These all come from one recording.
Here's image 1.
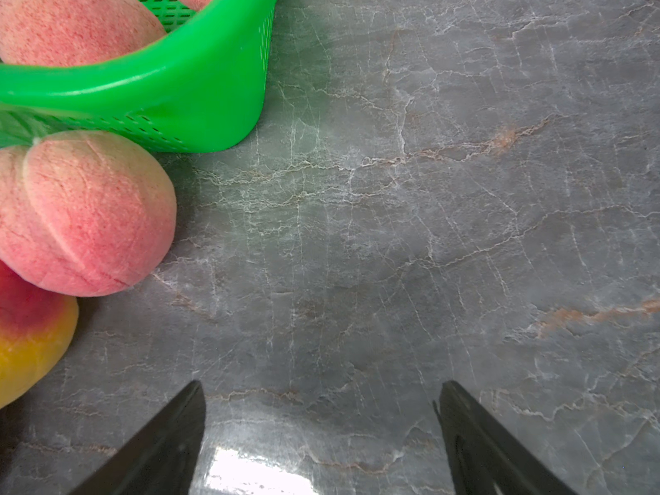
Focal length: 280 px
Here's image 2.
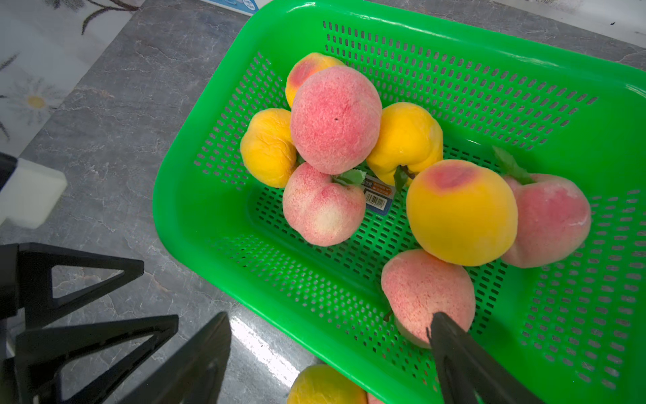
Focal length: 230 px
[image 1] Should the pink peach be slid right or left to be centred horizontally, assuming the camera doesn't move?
right

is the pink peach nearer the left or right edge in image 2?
right

